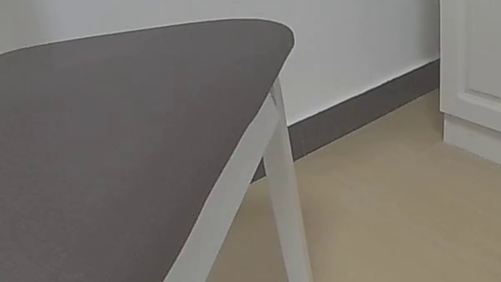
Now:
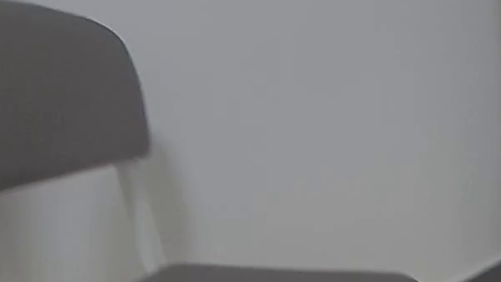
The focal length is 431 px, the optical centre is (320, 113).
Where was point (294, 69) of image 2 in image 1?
out of view
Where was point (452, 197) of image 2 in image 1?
out of view
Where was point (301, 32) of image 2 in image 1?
out of view
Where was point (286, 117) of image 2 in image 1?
out of view
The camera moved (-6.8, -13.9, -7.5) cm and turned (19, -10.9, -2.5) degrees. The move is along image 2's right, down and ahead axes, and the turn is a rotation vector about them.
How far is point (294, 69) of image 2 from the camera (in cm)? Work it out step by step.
Same point in image 1: out of view, so can't triangulate
Depth ≈ 83.1 cm
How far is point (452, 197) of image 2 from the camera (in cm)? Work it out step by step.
Same point in image 1: out of view, so can't triangulate
Depth ≈ 103.7 cm
